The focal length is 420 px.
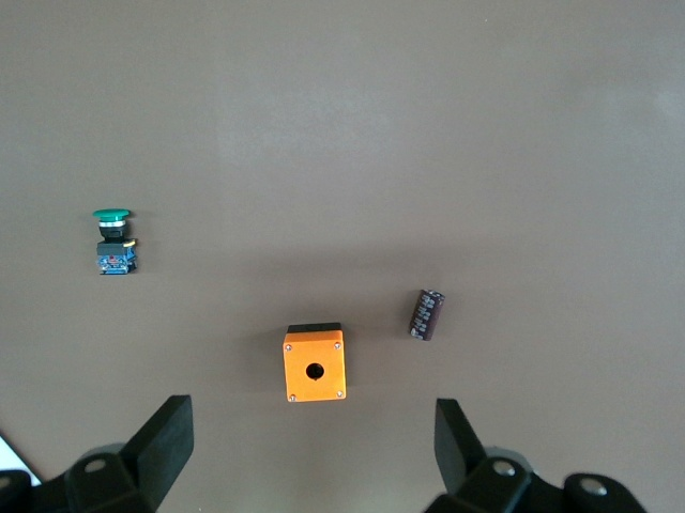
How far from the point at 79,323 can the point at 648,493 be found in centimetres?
86.5

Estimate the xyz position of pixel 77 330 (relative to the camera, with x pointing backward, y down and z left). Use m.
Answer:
(-0.543, 0.096, 0.354)

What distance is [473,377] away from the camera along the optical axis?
1.903 feet

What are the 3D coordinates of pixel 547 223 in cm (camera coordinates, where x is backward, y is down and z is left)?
(-54.2, -4.5, -26.6)

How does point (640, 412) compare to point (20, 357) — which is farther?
point (640, 412)

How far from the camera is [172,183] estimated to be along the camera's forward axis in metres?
0.512

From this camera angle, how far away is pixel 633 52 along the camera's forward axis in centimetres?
50.5

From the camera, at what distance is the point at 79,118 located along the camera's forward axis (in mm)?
493

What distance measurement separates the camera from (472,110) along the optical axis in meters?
0.510

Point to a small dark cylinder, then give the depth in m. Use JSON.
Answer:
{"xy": [427, 314], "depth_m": 0.531}

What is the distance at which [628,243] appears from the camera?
0.551 meters

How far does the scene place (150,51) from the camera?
482mm

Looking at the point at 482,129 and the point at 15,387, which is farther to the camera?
the point at 15,387

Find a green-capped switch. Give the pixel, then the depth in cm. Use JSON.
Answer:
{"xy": [111, 241], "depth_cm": 49.8}

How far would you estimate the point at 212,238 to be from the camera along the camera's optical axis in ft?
1.730

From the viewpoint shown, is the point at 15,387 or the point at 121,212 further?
the point at 15,387

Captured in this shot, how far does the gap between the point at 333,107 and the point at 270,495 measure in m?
0.551

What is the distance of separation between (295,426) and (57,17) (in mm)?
588

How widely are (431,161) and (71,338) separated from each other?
1.723 ft
